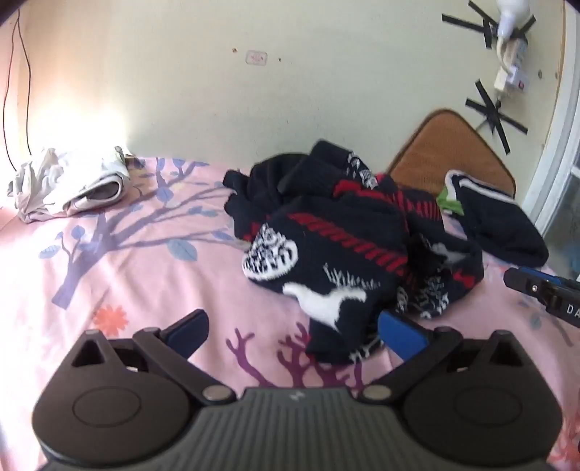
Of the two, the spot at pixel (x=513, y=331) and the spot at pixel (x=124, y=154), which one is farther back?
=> the spot at pixel (x=124, y=154)
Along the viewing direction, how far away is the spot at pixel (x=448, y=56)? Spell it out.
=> fourteen inches
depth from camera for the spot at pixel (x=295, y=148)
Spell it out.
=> eighteen inches
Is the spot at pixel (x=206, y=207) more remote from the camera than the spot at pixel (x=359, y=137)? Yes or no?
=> no
